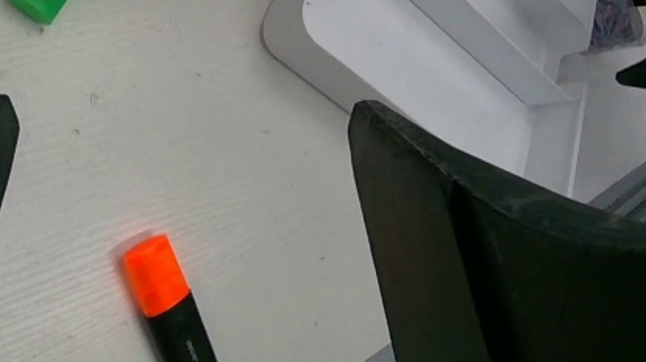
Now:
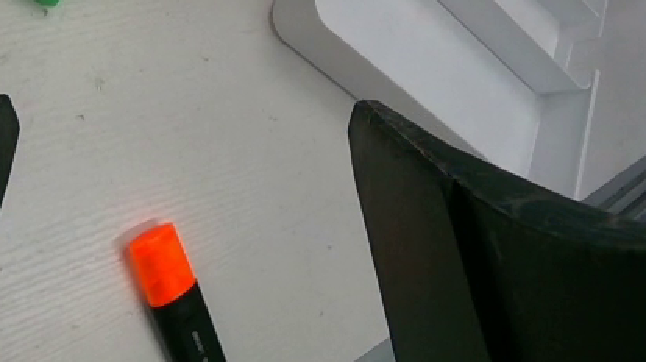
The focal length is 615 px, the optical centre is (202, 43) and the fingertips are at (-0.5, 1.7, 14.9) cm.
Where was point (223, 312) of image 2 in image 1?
[218, 323]
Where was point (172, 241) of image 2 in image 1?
[166, 251]
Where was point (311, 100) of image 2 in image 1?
[302, 113]
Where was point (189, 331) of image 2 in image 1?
[183, 340]
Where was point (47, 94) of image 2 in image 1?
[43, 109]
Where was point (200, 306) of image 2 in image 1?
[194, 316]
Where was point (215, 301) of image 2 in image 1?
[210, 311]
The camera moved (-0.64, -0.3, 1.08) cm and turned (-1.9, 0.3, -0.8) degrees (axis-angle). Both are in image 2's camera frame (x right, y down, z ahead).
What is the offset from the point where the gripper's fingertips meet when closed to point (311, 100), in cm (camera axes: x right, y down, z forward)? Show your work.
In image 1: (302, 113)
Lens distortion: small
Corrected for the turn = (302, 113) rotated by (1.9, -0.3, 0.8) degrees = (298, 94)
Disparity in x = 298 - 311 = -13 px
Pixels from centre = 298 - 202 = 96 px
Depth = (focal length * move right - pixels from centre * move ahead) / disparity = (615 * (-0.64) - 96 * 1.08) / (-13) = (-393.6 - 103.68) / (-13) = -497.28 / (-13) = 38.3 cm
Right of the camera = (x - centre x) * depth / focal length = (311 - 202) * 38.3 / 615 = 6.8 cm
Down from the camera = (y - centre y) * depth / focal length = (100 - 43) * 38.3 / 615 = 3.5 cm
Offset = (right, down, depth) - fingertips = (6.8, 3.5, 38.3) - (-0.5, 1.7, 14.9) = (7.3, 1.8, 23.4) cm
Would closing now pinch that exact spot? no
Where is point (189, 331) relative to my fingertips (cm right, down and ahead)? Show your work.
In image 1: (183, 340)
Lens distortion: small
Corrected for the turn = (183, 340) rotated by (1.9, -0.3, 0.8) degrees = (176, 315)
Disparity in y = 315 - 331 = -16 px
Pixels from centre = 315 - 43 = 272 px
Depth = (focal length * move down - pixels from centre * move ahead) / disparity = (615 * (-0.3) - 272 * 1.08) / (-16) = (-184.5 - 293.76) / (-16) = -478.26 / (-16) = 29.9 cm
Right of the camera = (x - centre x) * depth / focal length = (189 - 202) * 29.9 / 615 = -0.6 cm
Down from the camera = (y - centre y) * depth / focal length = (331 - 43) * 29.9 / 615 = 14.0 cm
Offset = (right, down, depth) - fingertips = (-0.6, 14.0, 29.9) - (-0.5, 1.7, 14.9) = (-0.1, 12.3, 15.0) cm
Would closing now pinch that exact spot? no
